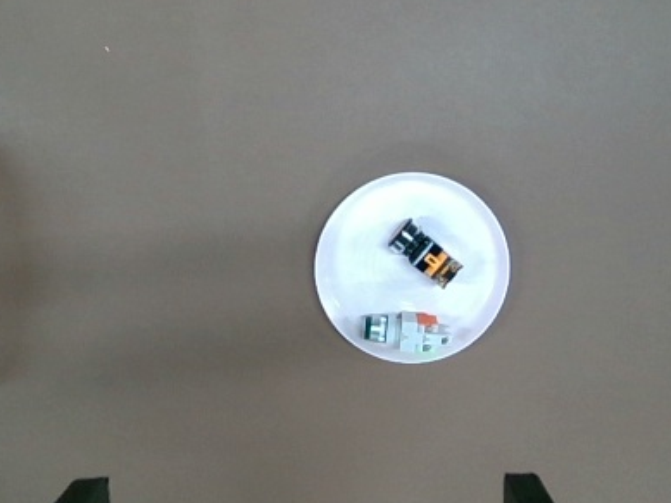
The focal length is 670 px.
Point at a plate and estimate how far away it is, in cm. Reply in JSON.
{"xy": [364, 278], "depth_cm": 65.0}
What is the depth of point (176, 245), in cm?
65.5
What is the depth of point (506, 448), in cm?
67.7
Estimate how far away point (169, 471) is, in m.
0.693
